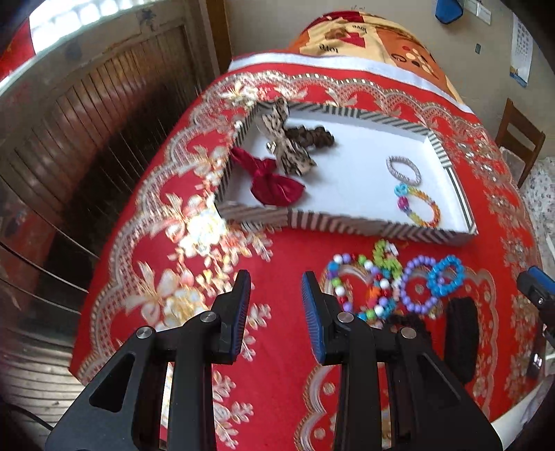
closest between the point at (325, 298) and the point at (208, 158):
point at (325, 298)
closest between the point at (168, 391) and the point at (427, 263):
point at (168, 391)
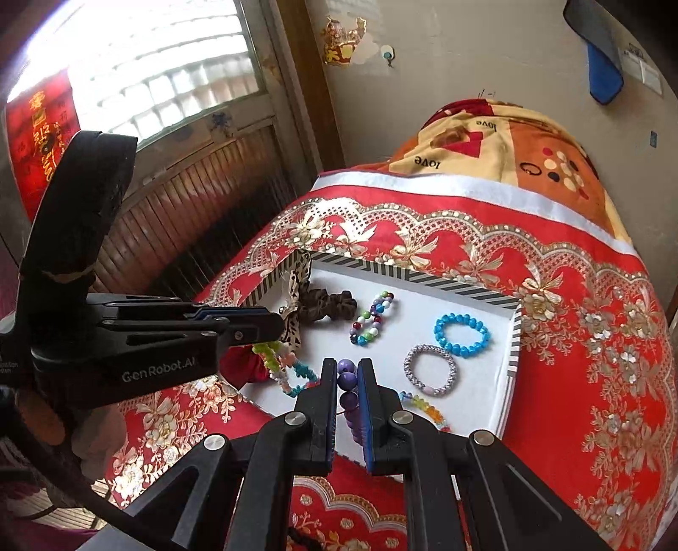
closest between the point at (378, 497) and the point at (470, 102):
point at (378, 497)
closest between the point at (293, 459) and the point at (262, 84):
point at (293, 459)
